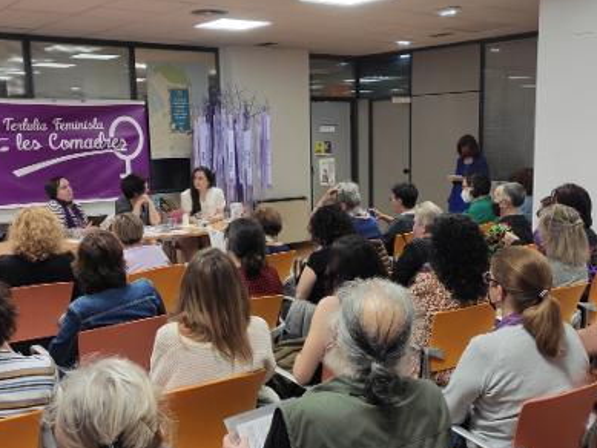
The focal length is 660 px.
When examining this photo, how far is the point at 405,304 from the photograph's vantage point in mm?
1589

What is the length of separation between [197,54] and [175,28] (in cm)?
155

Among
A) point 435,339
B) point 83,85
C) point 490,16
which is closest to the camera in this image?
point 435,339

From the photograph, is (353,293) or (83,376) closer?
(83,376)

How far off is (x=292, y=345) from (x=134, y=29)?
5517 mm

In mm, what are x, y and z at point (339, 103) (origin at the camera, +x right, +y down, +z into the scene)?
(667, -1926, 10644)

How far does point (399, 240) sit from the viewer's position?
5184 millimetres

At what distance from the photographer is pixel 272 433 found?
55.5 inches

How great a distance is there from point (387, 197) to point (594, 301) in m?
7.03

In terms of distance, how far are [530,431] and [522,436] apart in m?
0.03

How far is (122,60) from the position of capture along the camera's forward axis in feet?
28.0

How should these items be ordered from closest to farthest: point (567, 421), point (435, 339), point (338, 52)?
point (567, 421) < point (435, 339) < point (338, 52)

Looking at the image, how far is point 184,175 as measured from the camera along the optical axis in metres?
9.11

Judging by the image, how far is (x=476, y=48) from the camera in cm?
879

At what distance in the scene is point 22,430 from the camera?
6.40 ft

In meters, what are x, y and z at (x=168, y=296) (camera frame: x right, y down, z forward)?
(-0.82, 0.46, 4.24)

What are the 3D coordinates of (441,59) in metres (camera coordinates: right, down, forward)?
(2.01, -2.32, 9.33)

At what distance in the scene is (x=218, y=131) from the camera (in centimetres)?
873

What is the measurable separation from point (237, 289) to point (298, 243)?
7.13 metres

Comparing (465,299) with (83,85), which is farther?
(83,85)

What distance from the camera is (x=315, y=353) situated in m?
2.51

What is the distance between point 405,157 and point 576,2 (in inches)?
191

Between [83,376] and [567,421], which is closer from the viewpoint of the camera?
[83,376]
